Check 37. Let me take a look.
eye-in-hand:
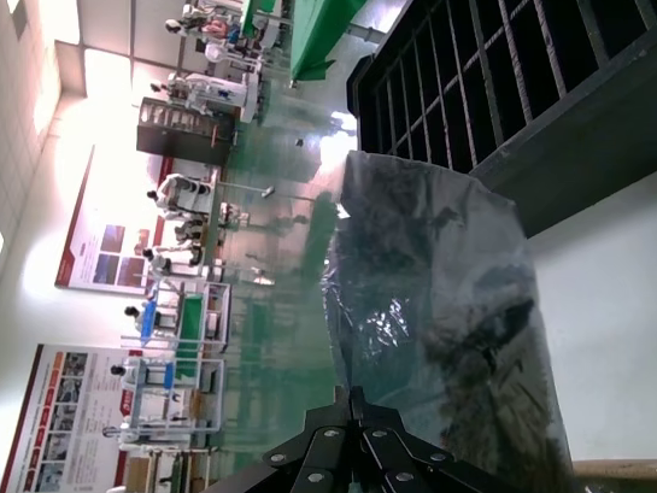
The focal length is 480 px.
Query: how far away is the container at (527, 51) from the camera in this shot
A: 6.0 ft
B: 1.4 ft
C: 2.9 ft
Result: B
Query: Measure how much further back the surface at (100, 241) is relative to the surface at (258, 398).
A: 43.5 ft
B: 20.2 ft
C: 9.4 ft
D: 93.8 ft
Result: C
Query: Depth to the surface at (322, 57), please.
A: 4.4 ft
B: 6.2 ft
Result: B
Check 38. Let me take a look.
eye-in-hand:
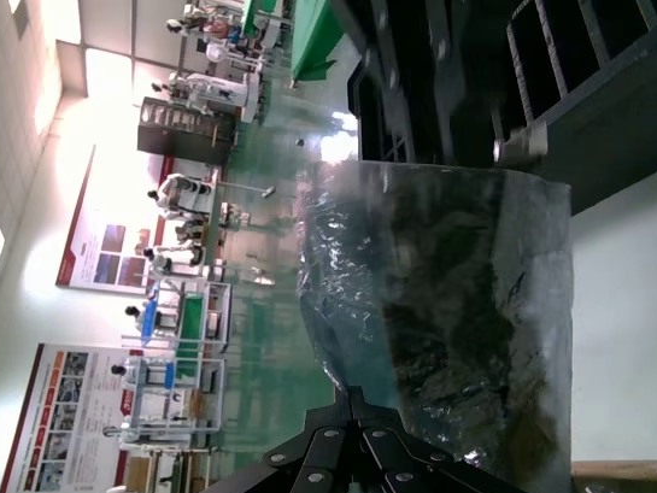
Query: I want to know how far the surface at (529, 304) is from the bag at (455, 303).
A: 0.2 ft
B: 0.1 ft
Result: B
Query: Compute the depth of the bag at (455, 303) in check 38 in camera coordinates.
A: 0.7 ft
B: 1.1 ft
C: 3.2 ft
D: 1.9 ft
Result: A
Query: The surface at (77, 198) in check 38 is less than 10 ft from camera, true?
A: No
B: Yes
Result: A
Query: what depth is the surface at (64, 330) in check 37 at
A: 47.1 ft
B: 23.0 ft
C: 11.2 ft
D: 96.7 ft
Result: B
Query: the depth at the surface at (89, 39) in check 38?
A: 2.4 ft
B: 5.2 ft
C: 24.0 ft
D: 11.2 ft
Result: C
